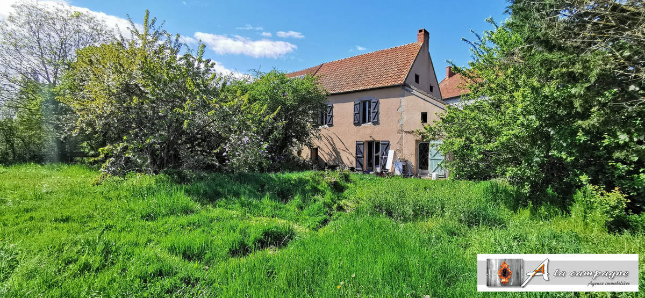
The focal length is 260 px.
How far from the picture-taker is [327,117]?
646 inches

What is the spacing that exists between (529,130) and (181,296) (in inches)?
240

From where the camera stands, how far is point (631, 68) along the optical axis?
446cm

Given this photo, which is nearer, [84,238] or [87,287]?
[87,287]

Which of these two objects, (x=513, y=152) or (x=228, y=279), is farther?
(x=513, y=152)

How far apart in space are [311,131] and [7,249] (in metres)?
12.7

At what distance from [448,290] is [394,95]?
40.3 feet

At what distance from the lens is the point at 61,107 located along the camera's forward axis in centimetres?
970

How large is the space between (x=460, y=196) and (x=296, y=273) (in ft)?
15.8

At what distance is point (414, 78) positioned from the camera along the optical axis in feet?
47.2

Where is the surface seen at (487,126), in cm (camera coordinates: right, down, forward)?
(367, -49, 573)

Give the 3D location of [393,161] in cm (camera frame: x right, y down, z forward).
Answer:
(367, 67, 1340)

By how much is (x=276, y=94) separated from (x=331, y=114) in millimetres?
4676

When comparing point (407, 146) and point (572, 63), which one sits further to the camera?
point (407, 146)

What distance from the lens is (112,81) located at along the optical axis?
20.2 ft

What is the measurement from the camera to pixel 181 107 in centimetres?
669

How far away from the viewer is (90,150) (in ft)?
28.7

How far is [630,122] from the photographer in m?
4.06

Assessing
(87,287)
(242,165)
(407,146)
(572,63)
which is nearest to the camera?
(87,287)

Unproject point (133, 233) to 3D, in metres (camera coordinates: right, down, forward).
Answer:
(-2.70, 1.21, 3.70)

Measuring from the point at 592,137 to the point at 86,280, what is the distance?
7467 mm

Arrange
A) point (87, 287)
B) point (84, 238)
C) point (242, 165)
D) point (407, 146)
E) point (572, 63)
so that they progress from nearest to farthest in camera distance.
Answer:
point (87, 287) < point (84, 238) < point (572, 63) < point (242, 165) < point (407, 146)

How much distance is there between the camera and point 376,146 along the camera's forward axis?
47.8ft
